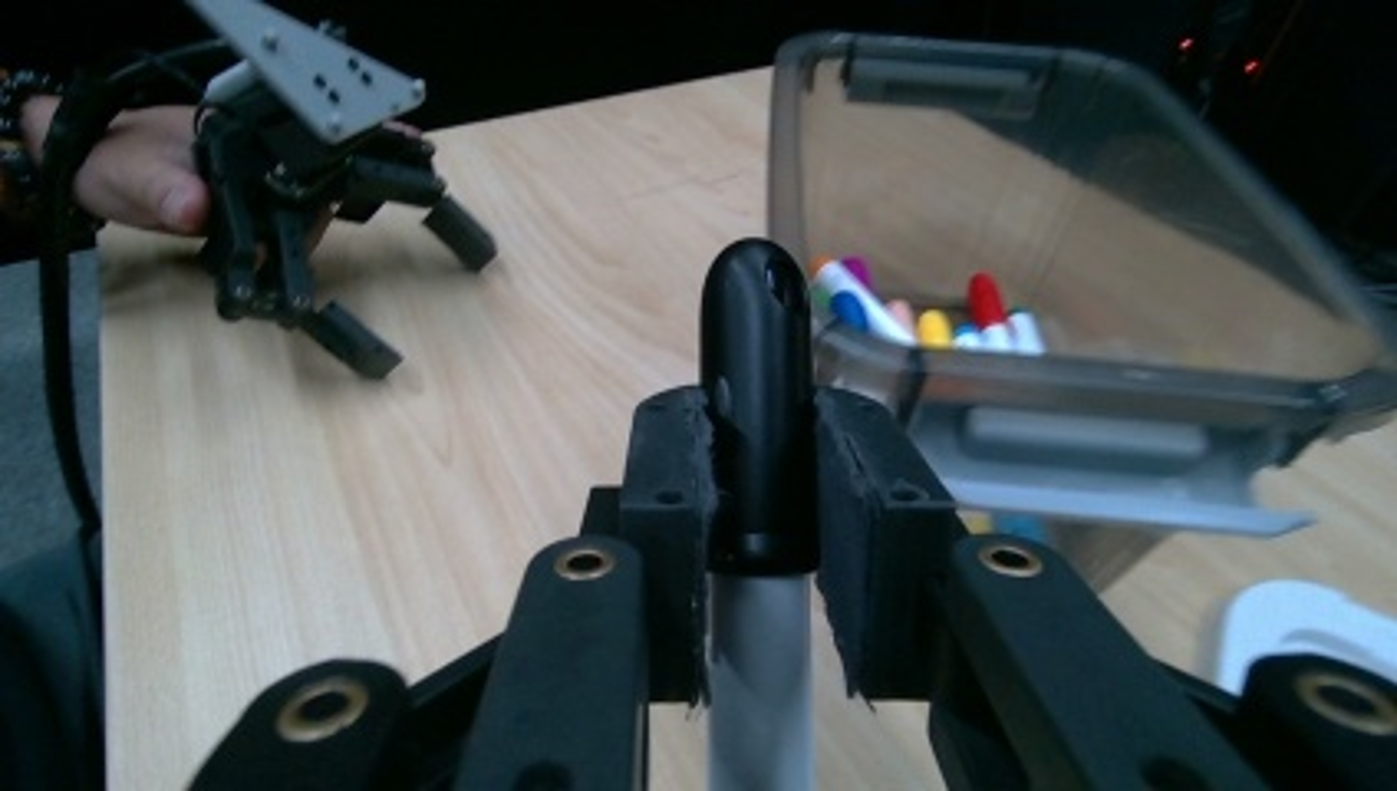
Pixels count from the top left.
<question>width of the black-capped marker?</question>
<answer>1.5 cm</answer>
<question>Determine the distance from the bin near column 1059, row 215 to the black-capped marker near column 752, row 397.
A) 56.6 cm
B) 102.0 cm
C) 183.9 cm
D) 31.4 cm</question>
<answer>D) 31.4 cm</answer>
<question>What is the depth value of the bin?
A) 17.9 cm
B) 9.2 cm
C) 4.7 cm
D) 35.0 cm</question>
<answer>D) 35.0 cm</answer>
